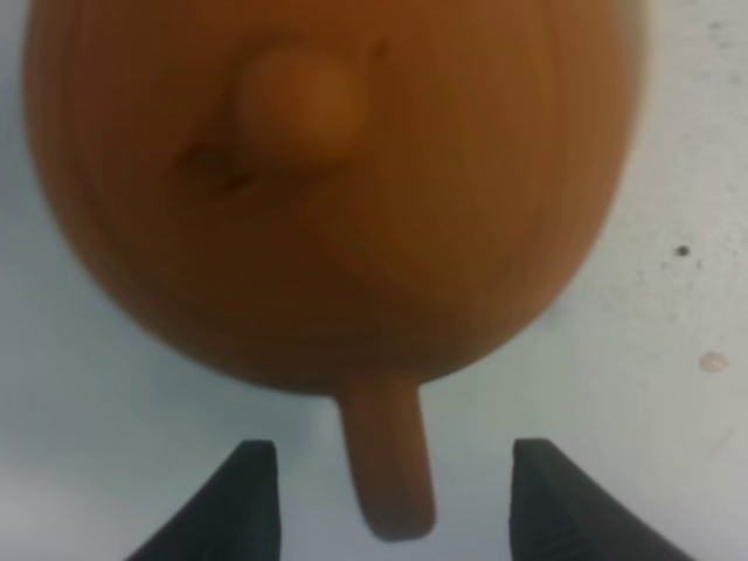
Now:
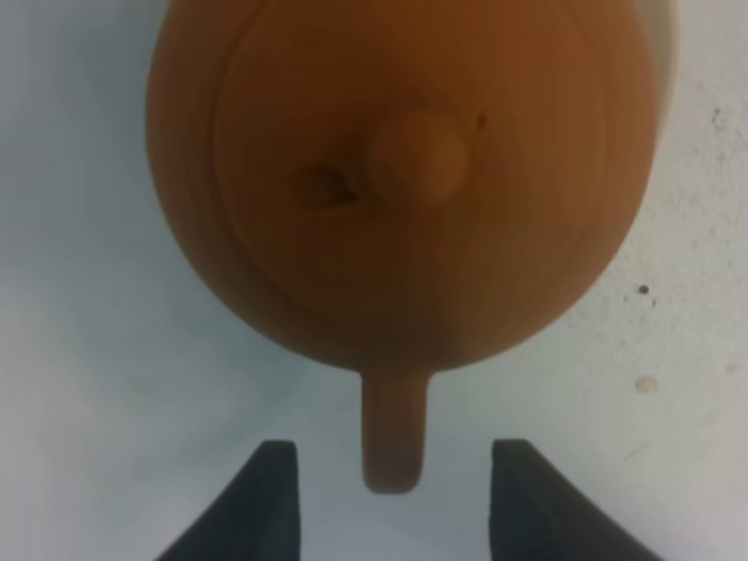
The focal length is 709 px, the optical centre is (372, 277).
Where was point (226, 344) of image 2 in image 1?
[224, 404]
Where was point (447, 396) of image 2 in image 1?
[482, 419]
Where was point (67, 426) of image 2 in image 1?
[80, 525]
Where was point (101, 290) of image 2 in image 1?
[81, 370]
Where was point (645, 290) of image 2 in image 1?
[685, 251]
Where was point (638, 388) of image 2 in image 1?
[704, 368]
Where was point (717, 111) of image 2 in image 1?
[714, 26]
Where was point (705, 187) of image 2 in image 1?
[724, 116]
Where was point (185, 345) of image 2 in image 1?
[182, 413]
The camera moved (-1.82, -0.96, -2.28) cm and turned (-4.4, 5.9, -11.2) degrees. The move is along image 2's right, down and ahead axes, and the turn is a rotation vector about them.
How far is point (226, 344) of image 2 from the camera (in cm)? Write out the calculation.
In image 1: (224, 404)
Lens distortion: small
With the camera's turn undone = (224, 404) rotated by (4.4, -5.9, 11.2) degrees = (131, 313)
Parallax in x = 131 - 226 = -95 px
Pixels from centre = 131 - 372 = -241 px
Depth = (focal length * move right - pixels from centre * move ahead) / parallax = (709 * (-1.82) - (-241) * (-2.28)) / (-95) = (-1290.38 - 549.48) / (-95) = -1839.86 / (-95) = 19.4 cm
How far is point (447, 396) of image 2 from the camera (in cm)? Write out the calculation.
In image 1: (482, 419)
Lens distortion: small
With the camera's turn undone = (482, 419) rotated by (4.4, -5.9, 11.2) degrees = (384, 374)
Parallax in x = 384 - 447 = -63 px
Pixels from centre = 384 - 372 = 12 px
Depth = (focal length * move right - pixels from centre * move ahead) / parallax = (709 * (-1.82) - 12 * (-2.28)) / (-63) = (-1290.38 - (-27.36)) / (-63) = -1263.02 / (-63) = 20.0 cm
